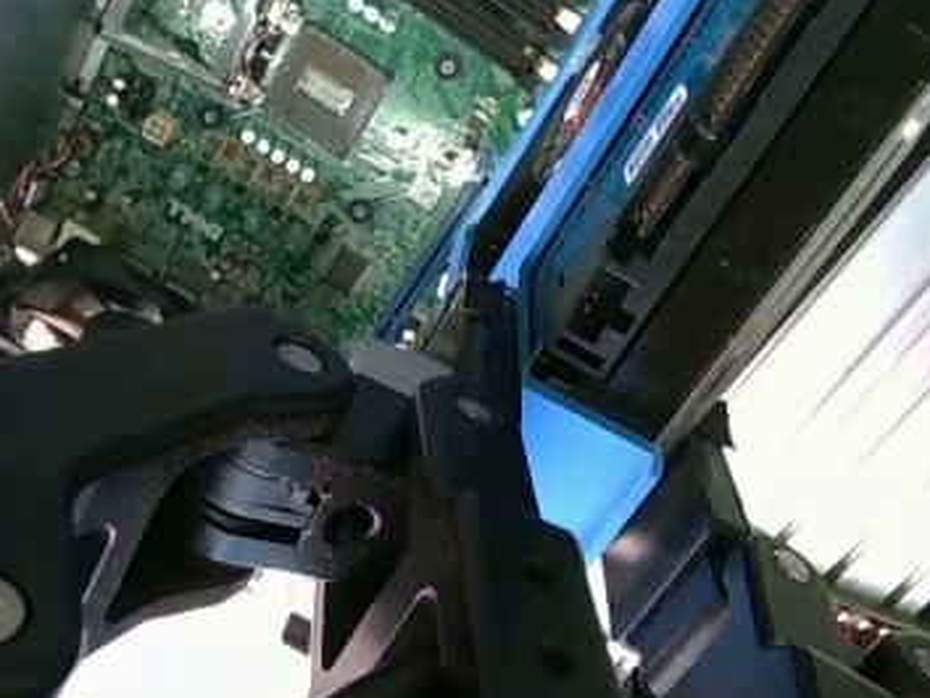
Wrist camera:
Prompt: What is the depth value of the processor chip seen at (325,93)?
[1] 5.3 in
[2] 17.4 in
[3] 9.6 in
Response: [2] 17.4 in

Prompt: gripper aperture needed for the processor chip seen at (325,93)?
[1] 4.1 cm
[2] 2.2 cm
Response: [1] 4.1 cm

